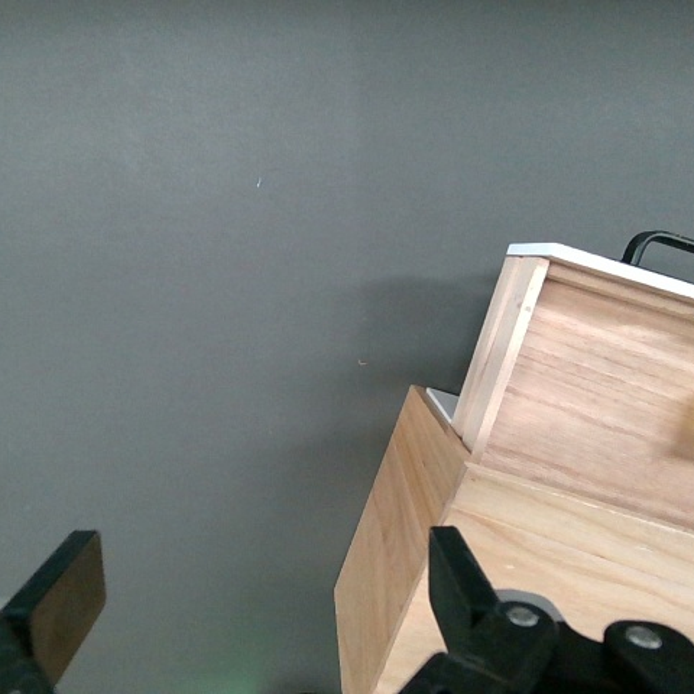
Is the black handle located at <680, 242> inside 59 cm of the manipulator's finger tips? yep
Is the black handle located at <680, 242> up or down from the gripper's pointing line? up
